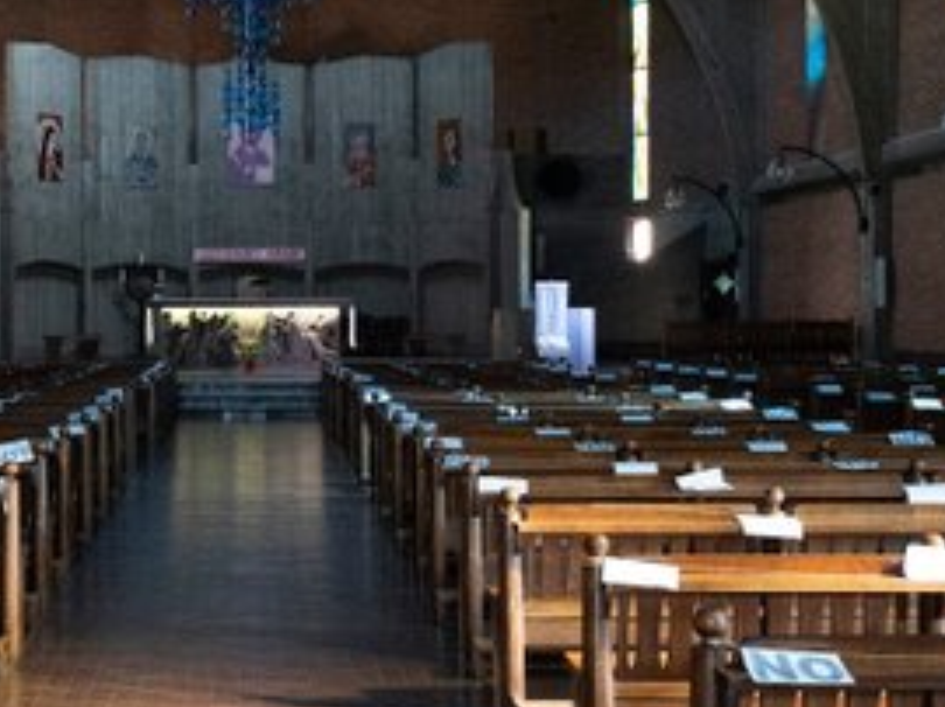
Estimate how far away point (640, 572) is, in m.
4.633
